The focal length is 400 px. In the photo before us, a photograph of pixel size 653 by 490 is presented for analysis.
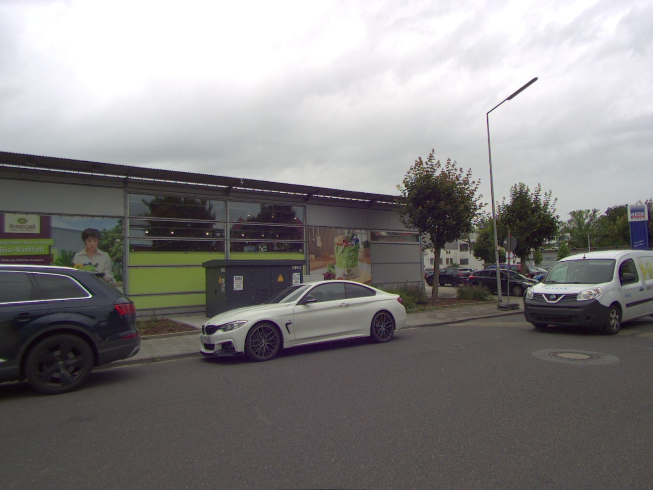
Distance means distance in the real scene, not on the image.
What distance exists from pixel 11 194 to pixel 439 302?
607 inches

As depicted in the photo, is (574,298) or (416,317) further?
(416,317)

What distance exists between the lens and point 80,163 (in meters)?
12.9

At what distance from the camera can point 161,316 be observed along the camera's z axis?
13.7m

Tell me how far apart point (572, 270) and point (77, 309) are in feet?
37.6

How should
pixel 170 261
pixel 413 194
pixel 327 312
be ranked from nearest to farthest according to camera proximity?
pixel 327 312
pixel 170 261
pixel 413 194

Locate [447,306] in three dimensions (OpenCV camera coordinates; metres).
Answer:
(4.65, 2.27, 15.36)

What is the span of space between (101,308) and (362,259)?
15452mm

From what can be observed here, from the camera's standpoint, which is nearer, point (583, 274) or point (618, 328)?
point (618, 328)

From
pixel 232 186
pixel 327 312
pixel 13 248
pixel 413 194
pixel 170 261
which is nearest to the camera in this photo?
pixel 327 312

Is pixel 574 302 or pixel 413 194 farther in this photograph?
pixel 413 194

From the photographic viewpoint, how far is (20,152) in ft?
41.9

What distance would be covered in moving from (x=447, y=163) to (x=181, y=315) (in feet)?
43.1

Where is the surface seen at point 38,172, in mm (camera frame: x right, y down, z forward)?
(-9356, -2252, 13121)

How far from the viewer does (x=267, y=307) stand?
735 centimetres

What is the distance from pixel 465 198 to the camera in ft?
58.4

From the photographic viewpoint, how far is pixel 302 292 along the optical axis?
7.97 metres

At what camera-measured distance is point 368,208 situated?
2086 centimetres

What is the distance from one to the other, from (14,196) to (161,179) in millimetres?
4407

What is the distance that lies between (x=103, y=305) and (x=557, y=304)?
9.01m

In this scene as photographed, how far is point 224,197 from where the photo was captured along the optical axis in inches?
648

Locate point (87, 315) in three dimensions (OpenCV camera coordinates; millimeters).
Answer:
(-3293, 925, 5547)

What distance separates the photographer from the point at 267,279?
13433 mm
